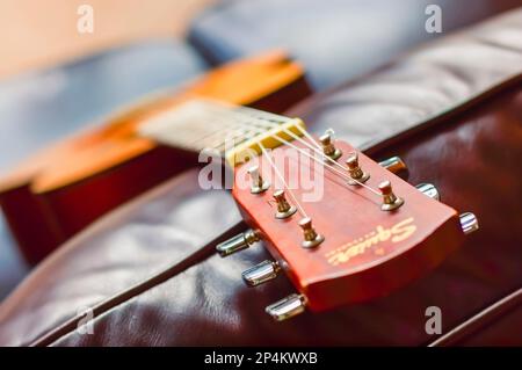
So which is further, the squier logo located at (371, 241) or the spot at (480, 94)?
spot at (480, 94)

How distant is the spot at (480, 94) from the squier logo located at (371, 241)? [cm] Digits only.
15.0

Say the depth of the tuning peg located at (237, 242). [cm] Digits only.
49.4

